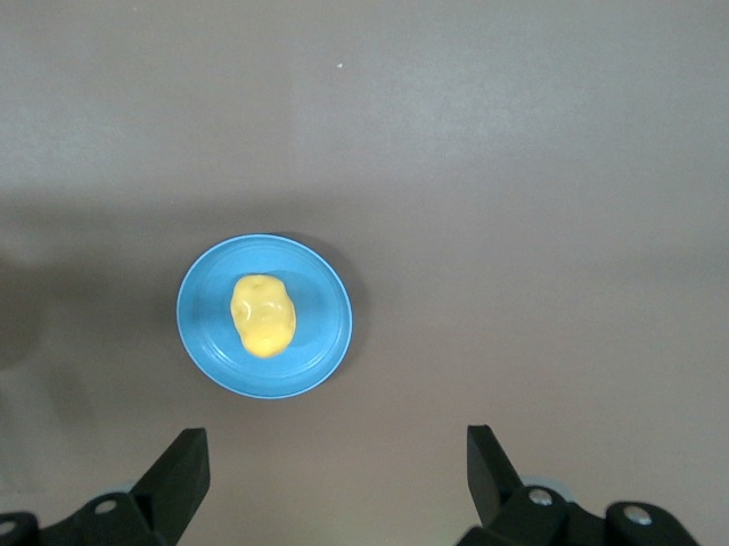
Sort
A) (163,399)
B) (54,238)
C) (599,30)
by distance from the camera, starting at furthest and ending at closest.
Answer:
1. (163,399)
2. (54,238)
3. (599,30)

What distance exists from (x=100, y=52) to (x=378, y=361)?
0.45 metres

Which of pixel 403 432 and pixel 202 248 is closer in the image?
pixel 202 248

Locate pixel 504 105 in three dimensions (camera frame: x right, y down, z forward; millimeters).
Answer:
(141, -176, 454)

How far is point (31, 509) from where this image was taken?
1.956ft

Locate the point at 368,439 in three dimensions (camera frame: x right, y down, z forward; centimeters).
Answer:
(0.1, 21.0, 56.1)

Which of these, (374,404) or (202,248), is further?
(374,404)

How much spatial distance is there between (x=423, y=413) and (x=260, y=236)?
11.56 inches

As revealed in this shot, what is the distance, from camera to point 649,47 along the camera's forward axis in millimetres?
438

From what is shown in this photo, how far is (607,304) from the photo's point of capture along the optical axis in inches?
20.04

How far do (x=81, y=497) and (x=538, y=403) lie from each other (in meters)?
0.62

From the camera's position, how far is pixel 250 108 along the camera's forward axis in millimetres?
458

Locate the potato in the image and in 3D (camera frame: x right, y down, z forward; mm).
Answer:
[264,314], at (-108, 42, 464)

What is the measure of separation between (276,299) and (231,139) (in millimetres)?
177

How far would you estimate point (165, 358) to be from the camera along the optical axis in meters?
0.53

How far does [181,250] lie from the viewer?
49.8 cm

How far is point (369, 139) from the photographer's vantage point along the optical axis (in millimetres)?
465

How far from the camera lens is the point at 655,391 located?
53.8 cm
